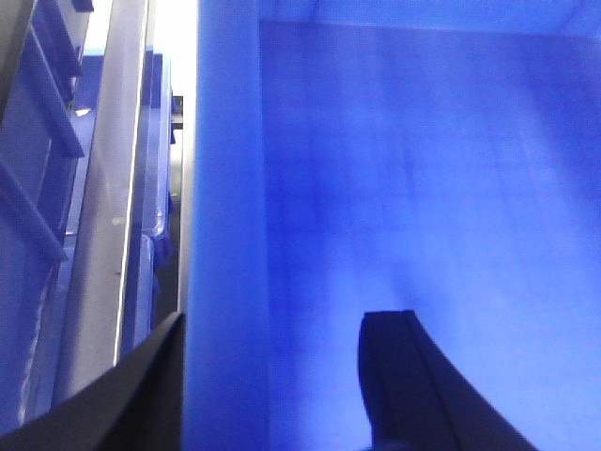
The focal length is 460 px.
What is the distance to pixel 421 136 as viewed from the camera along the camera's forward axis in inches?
11.60

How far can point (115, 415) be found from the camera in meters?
0.072

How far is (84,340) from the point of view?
0.272 metres

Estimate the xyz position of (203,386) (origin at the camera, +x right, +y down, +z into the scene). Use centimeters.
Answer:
(-1.6, 3.3, 8.4)

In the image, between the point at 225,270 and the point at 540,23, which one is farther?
the point at 540,23

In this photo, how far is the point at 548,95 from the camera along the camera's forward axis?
1.035 feet

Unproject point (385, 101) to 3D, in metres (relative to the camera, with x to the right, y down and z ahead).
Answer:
(0.062, -0.067, 0.301)

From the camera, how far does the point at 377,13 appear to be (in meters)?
0.314

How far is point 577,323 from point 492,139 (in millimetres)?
119

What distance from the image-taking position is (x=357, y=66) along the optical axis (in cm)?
30.7

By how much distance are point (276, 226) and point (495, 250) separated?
0.129m

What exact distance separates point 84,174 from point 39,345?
12.0cm

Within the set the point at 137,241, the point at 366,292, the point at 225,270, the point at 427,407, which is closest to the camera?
the point at 427,407

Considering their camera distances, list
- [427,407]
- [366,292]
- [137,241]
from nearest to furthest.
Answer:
[427,407] < [366,292] < [137,241]

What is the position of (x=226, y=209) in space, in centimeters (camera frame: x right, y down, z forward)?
(-1.5, 0.1, 10.8)

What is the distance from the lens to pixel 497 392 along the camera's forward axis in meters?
0.243

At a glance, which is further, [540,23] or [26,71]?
[540,23]

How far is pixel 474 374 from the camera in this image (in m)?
0.245

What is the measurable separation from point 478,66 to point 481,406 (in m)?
0.288

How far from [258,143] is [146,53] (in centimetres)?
30.5

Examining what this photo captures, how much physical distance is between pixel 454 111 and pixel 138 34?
26.6 centimetres

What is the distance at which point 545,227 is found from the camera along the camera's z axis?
28.3 centimetres

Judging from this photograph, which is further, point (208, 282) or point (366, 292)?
point (366, 292)
